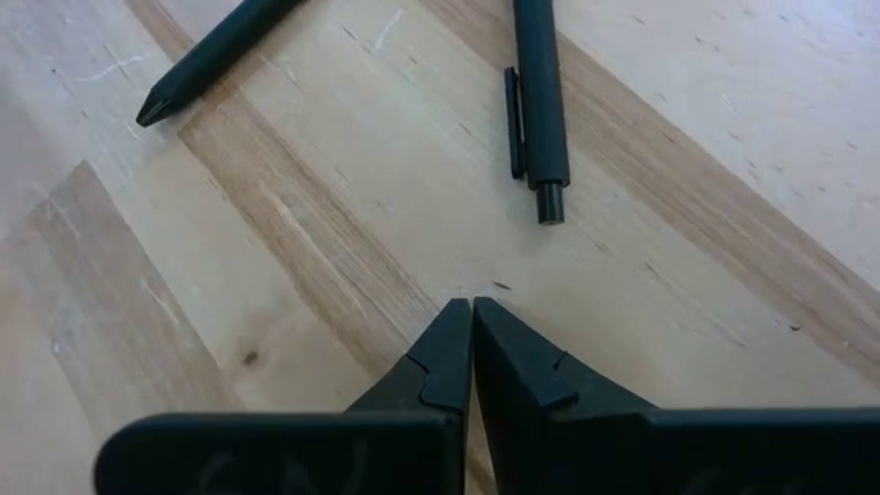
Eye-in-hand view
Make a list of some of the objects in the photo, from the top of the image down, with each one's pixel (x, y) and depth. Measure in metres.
- black pen: [250, 21]; 0.137 m
- black pen: [534, 95]; 0.110 m

